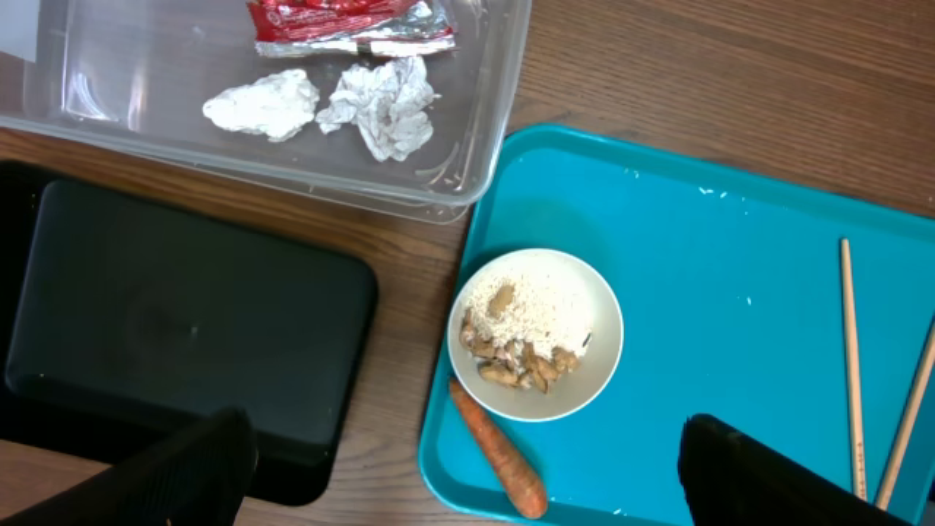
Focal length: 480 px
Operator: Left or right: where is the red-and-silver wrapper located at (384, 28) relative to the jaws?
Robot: Left
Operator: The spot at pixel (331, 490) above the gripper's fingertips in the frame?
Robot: No
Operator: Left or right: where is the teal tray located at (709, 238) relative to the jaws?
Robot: Right
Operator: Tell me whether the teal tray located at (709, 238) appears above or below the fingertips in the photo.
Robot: Above
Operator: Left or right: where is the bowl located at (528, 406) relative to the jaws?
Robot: Right
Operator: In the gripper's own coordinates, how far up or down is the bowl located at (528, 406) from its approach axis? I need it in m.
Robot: Down 0.167 meters
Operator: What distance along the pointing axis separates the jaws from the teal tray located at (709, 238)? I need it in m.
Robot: About 0.269 meters
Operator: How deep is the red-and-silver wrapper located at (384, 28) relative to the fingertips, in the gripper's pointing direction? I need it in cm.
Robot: About 27.1 centimeters
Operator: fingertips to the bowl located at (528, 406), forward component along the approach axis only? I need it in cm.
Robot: About 18.8 centimeters
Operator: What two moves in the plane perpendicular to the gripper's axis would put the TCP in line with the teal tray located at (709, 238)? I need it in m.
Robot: Right 0.187 meters / down 0.072 meters
